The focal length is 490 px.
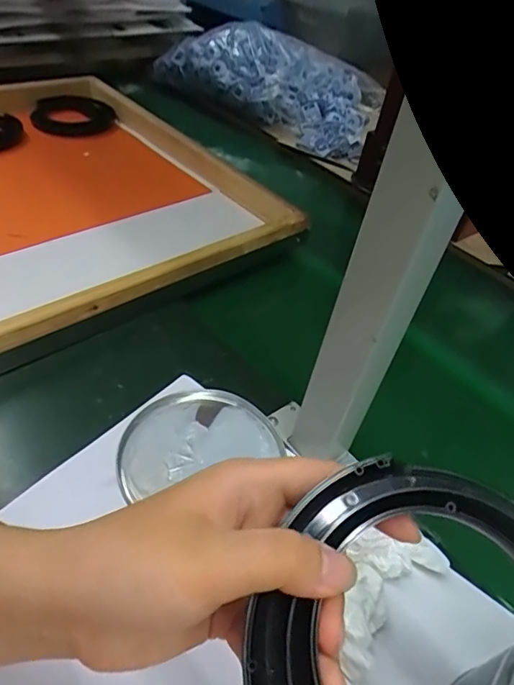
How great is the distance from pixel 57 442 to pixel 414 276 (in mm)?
295

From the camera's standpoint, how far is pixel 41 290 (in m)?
0.577

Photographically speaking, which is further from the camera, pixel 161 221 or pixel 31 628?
pixel 161 221

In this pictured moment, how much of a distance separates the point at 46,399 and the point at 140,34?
2.372 feet

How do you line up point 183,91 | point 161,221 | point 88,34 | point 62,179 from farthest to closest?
point 183,91 → point 62,179 → point 88,34 → point 161,221

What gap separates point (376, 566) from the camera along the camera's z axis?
33.9cm

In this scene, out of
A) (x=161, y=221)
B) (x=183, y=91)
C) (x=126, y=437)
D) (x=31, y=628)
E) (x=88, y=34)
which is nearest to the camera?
(x=31, y=628)

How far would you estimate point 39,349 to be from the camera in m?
0.443

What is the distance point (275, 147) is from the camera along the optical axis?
2.798ft

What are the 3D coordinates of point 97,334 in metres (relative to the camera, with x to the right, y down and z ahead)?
(-0.154, -0.008, 0.479)

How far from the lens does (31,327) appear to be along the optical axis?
16.76 inches

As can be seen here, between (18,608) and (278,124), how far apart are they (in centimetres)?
87.1

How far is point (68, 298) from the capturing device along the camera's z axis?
44.9cm

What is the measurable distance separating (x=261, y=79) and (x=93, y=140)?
1.007 ft

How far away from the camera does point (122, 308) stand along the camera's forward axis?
1.589 feet

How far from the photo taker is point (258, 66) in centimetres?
85.3

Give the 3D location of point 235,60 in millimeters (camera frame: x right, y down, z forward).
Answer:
(-37, -489, 858)

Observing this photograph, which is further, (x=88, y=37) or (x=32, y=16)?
(x=88, y=37)

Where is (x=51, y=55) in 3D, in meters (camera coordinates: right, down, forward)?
(-0.313, -0.437, 0.752)

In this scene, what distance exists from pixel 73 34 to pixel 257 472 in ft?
2.553

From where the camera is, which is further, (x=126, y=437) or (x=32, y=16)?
(x=32, y=16)

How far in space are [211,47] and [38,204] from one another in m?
0.413

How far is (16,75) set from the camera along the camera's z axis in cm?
80.3
